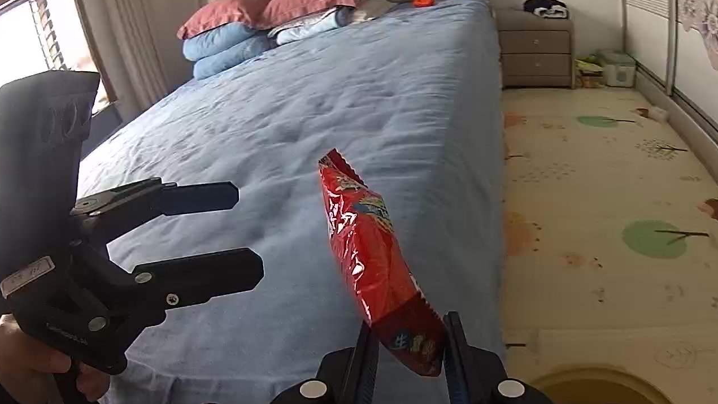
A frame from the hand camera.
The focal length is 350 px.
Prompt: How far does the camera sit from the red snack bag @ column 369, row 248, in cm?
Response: 10.6 cm

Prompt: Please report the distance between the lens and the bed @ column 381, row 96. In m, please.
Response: 0.443 m

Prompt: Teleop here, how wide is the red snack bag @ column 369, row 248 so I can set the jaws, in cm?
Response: 1.9 cm

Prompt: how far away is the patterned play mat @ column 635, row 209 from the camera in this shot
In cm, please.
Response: 88.3 cm

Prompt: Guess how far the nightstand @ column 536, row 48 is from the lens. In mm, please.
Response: 1524 mm

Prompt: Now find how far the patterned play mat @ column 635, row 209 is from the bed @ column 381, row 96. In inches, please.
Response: 33.6 in

